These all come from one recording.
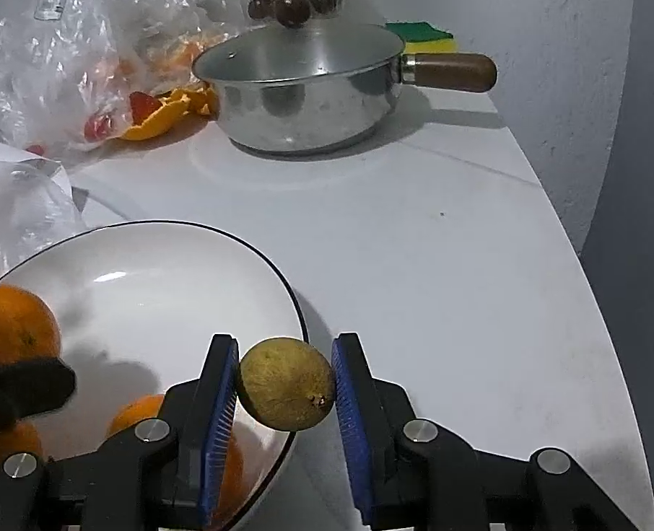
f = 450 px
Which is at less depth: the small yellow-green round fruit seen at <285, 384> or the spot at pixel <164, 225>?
small yellow-green round fruit seen at <285, 384>
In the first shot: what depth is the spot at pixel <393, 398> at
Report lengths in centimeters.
9.8
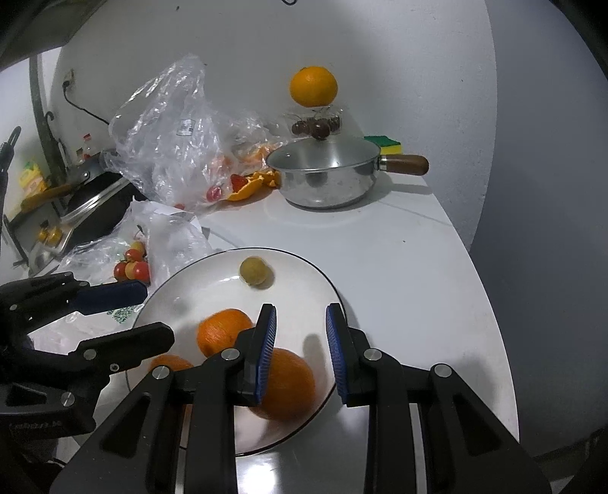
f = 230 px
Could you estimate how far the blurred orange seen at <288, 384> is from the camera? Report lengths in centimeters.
10.5
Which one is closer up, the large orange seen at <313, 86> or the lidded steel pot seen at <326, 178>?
lidded steel pot
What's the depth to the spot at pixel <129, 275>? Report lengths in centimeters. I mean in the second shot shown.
24.7
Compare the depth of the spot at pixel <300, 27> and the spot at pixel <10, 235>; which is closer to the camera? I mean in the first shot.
spot at pixel <10, 235>
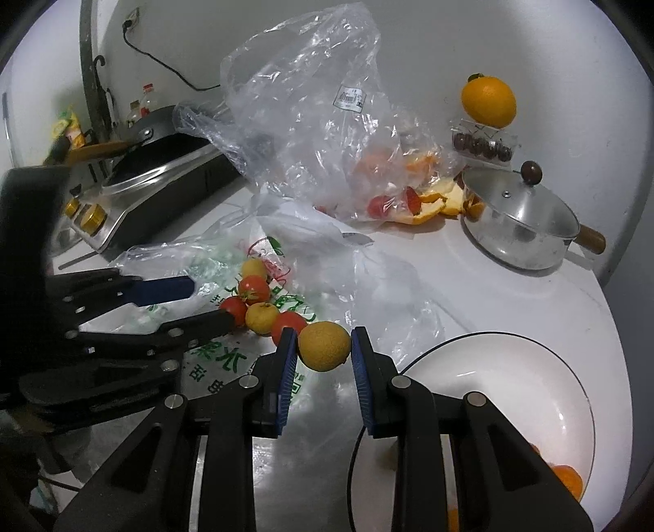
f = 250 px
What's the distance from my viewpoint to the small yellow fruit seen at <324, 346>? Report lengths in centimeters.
10.7
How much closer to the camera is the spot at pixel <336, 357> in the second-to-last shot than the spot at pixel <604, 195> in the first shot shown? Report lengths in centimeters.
34.6
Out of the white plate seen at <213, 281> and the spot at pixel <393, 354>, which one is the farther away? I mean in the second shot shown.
white plate seen at <213, 281>
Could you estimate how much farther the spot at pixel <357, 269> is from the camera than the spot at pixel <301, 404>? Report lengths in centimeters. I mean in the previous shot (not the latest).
11.8
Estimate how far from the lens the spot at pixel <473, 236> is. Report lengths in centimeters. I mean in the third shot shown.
25.3
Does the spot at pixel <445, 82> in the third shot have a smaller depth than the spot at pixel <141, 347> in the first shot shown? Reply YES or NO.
NO
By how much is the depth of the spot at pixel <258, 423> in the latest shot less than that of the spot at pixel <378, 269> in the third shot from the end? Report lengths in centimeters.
16.3
